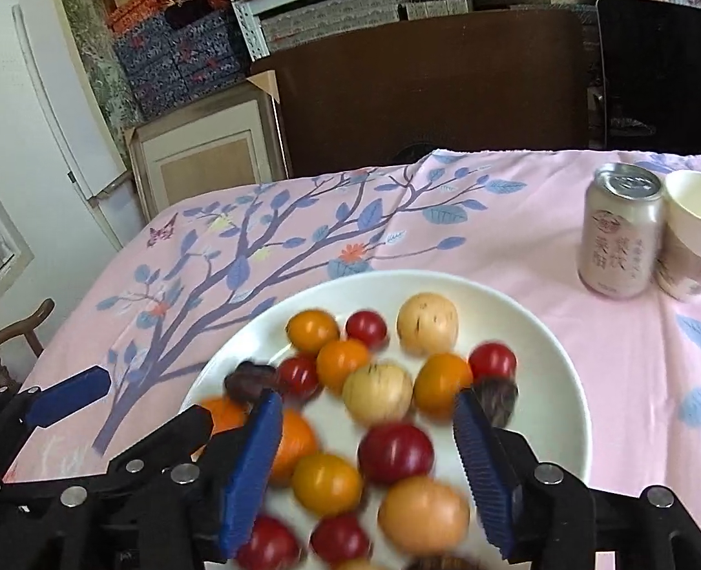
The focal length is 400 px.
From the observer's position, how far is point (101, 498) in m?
0.07

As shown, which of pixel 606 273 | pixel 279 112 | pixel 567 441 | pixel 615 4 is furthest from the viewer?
pixel 279 112

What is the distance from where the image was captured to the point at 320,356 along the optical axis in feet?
0.84

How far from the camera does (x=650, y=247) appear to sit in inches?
8.67

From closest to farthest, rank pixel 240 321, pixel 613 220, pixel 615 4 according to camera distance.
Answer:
pixel 613 220 → pixel 240 321 → pixel 615 4

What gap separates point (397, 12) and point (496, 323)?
96.7cm

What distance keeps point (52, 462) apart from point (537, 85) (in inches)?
44.63

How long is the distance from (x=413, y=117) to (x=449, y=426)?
0.92m

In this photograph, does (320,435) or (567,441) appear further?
(320,435)

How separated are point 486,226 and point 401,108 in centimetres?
73.1

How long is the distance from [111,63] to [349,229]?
141.9 cm

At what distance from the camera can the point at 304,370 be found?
0.851ft

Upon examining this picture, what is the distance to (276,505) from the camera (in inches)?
8.40

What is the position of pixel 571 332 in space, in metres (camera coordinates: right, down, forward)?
(0.157, 0.033, 0.252)

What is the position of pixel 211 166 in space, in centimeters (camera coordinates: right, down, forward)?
(-44.5, -37.8, 117.8)

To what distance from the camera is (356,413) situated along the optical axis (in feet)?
0.70

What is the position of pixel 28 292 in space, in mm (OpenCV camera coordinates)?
(-1052, 14, 982)

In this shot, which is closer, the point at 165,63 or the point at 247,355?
the point at 247,355

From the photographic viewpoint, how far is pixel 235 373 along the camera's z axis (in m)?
0.23

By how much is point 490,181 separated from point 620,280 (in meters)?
0.20

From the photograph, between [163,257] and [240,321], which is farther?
[163,257]

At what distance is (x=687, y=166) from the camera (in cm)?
33.9

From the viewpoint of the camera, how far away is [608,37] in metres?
0.61
